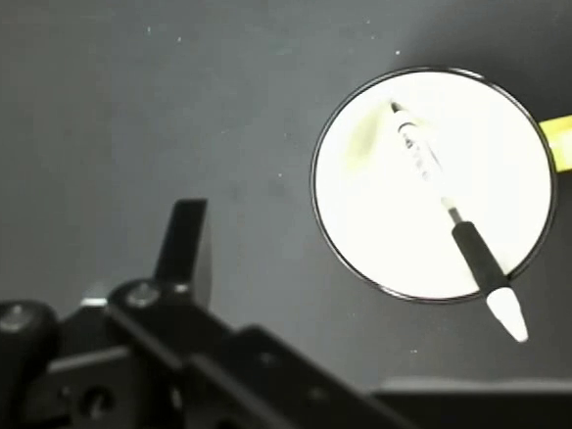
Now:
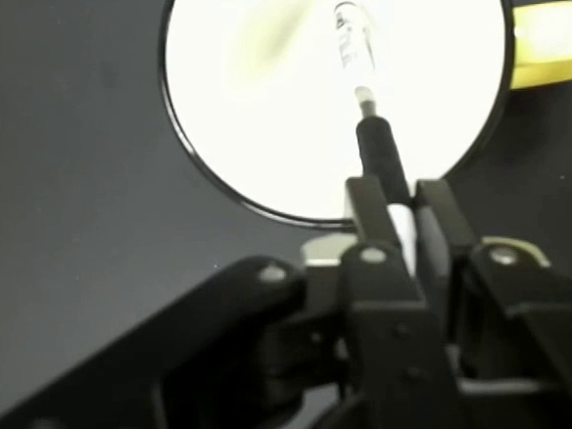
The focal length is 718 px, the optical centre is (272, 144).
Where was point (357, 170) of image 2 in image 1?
[464, 265]
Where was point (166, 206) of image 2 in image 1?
[303, 281]
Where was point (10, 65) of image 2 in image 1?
[153, 201]
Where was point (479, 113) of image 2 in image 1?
[541, 217]
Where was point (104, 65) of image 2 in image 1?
[227, 187]
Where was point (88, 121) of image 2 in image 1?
[226, 231]
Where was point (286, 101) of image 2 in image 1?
[403, 223]
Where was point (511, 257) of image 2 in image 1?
on the gripper
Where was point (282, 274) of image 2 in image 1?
on the gripper
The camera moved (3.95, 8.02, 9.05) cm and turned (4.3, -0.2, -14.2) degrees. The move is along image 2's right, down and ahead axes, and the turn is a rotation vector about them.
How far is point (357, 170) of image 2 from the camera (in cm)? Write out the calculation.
Same point in image 1: (464, 265)
Lens distortion: small
Without the rotation = (464, 265) rotated by (-4.3, 0.2, 14.2) degrees = (427, 366)
Disparity in y = 366 − 170 = 196 px
Pixels from centre = 366 − 144 = 222 px
Depth = (focal length × move down − pixels from centre × move ahead) / disparity = (718 × 8.02 − 222 × 9.05) / 196 = (5758.36 − 2009.1) / 196 = 3749.26 / 196 = 19.1 cm
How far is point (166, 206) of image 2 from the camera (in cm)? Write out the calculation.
Same point in image 1: (303, 281)
Lens distortion: small
Without the rotation = (303, 281) rotated by (-4.3, 0.2, 14.2) degrees = (264, 341)
Disparity in y = 341 − 206 = 135 px
Pixels from centre = 341 − 144 = 197 px
Depth = (focal length × move down − pixels from centre × move ahead) / disparity = (718 × 8.02 − 197 × 9.05) / 135 = (5758.36 − 1782.85) / 135 = 3975.51 / 135 = 29.4 cm
